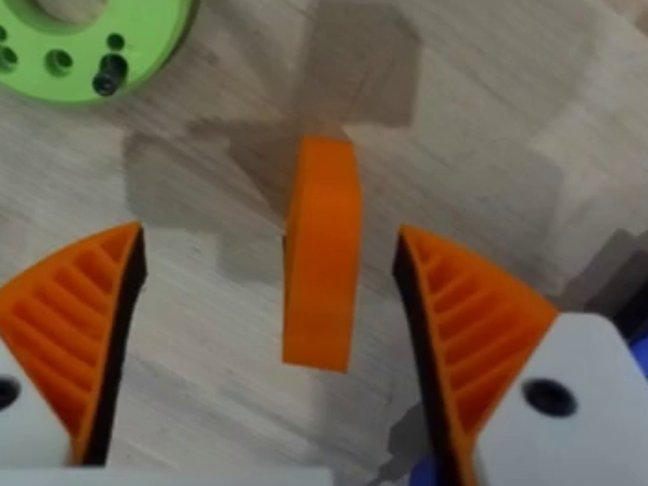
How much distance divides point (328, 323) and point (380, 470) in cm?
17.6

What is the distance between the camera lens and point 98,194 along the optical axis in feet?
0.877

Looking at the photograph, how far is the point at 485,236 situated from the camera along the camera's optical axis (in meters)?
0.284

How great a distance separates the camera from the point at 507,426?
11.8cm

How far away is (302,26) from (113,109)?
0.259ft

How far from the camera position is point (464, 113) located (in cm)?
25.8

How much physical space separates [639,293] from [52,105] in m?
0.236

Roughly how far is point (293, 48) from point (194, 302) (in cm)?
12.0

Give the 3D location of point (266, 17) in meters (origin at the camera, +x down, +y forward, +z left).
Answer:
(-0.081, 0.237, 0.021)

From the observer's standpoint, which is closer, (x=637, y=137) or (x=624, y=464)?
(x=624, y=464)

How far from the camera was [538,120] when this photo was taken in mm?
261

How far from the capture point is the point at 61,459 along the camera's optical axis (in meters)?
0.106

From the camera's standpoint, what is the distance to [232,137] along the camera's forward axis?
258 mm

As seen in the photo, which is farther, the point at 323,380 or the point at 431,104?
the point at 323,380

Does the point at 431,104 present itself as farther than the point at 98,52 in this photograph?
Yes

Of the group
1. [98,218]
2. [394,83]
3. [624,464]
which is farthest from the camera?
[98,218]

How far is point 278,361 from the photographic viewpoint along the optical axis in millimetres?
313

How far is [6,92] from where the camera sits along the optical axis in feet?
0.805

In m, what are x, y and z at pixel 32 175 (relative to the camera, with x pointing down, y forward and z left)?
(-0.027, 0.262, 0.119)

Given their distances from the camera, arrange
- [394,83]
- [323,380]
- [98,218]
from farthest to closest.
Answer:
1. [323,380]
2. [98,218]
3. [394,83]

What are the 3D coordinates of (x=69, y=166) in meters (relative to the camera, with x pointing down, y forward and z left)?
(-0.031, 0.261, 0.103)

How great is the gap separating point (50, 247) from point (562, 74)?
214mm

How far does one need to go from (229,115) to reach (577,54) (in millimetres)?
128
